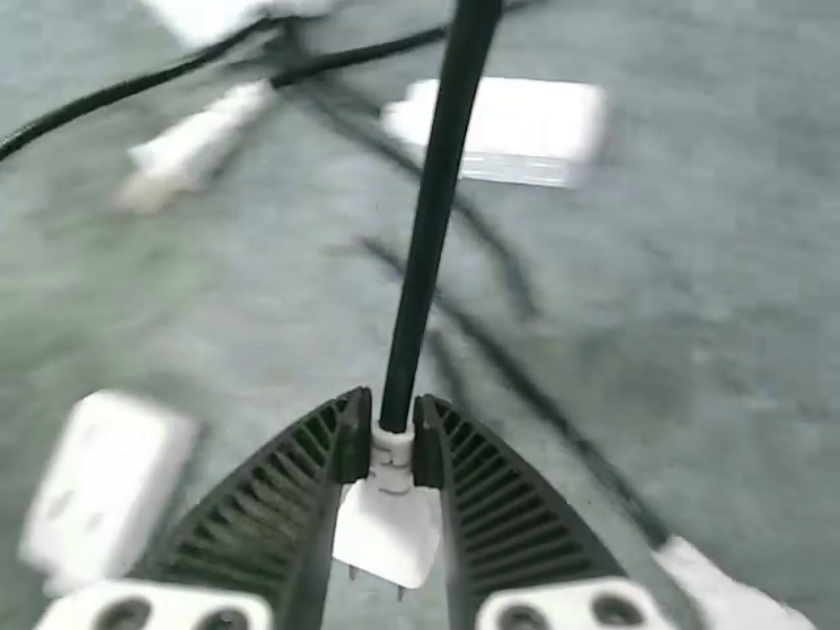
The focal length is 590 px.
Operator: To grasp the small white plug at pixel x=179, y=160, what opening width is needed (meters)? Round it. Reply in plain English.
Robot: It's about 0.02 metres across.
